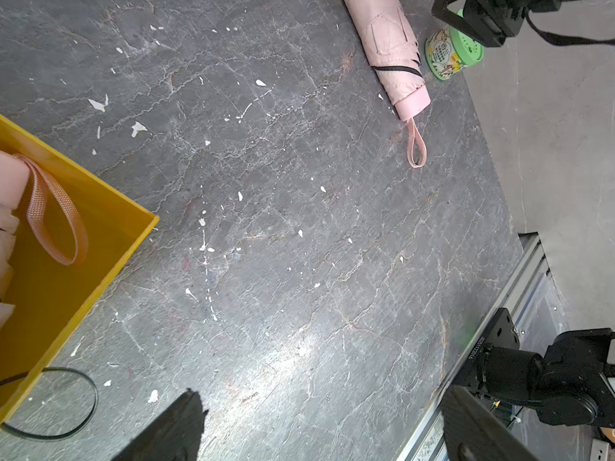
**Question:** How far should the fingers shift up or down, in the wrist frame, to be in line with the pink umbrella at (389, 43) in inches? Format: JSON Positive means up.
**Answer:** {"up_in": 5.0}

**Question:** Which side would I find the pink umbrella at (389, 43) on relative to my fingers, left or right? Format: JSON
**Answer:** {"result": "right"}

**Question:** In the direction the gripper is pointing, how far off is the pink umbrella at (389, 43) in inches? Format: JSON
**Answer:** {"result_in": 12.6}

